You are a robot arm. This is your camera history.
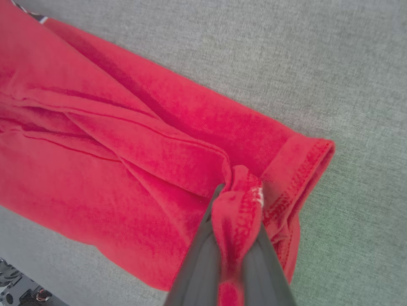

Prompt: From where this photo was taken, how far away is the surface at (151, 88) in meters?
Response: 0.13m

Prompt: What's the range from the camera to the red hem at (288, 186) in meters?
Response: 0.09m

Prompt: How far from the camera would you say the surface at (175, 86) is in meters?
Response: 0.13m

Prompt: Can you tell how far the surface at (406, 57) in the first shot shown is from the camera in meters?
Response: 0.10m

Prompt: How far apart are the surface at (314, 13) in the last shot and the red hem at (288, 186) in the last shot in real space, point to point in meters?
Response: 0.10m

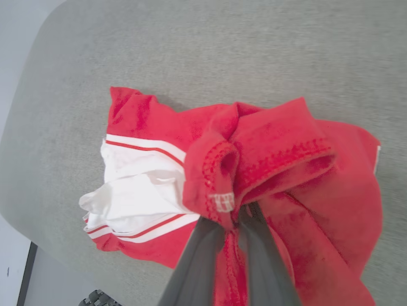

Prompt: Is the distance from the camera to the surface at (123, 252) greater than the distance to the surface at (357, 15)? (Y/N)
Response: Y

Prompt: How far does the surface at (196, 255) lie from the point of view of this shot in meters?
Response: 0.06m

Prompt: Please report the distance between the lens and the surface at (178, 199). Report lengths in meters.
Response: 0.18m

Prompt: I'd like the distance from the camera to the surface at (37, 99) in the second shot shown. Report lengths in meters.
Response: 0.44m

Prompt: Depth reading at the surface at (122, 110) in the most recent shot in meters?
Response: 0.23m

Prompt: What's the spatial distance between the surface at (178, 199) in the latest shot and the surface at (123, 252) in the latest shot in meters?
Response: 0.11m

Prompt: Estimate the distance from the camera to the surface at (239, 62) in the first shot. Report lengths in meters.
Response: 0.12m

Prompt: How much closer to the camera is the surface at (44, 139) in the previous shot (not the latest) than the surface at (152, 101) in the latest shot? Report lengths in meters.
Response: 0.07m

